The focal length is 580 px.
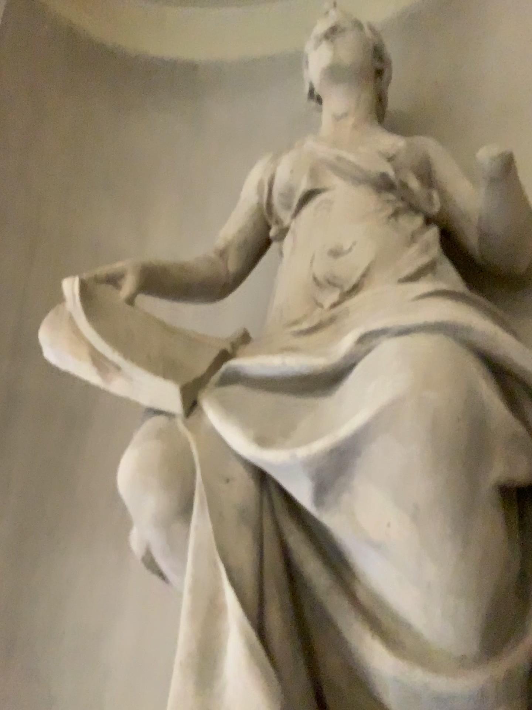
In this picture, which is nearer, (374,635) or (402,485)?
(402,485)

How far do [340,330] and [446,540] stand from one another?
593 mm

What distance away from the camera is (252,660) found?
1.07 meters

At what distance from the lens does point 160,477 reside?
1.31 m

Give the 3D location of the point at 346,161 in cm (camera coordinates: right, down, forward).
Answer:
(28, -68, 207)

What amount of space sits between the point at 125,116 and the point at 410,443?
2.86 meters

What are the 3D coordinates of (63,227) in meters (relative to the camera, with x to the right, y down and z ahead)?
(-1.00, -0.61, 2.85)

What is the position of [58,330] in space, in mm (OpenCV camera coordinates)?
(-549, -61, 1532)

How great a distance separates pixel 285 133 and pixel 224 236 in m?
1.24

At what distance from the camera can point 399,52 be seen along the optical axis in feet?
10.3

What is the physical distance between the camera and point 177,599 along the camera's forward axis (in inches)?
56.7

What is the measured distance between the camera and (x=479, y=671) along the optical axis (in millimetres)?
1065

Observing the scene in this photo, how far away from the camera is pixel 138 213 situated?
3025 mm

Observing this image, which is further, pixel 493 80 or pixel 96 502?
pixel 493 80

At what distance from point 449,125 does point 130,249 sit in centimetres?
166

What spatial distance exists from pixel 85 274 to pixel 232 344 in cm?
46

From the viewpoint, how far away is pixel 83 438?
253cm

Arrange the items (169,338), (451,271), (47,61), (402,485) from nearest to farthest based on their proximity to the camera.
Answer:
(402,485) → (169,338) → (451,271) → (47,61)

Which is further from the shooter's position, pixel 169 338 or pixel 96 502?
pixel 96 502

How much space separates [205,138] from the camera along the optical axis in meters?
3.25

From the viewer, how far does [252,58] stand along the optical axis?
3.50m

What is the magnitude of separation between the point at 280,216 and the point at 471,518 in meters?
1.49

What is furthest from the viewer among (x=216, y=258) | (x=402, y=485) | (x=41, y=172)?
(x=41, y=172)
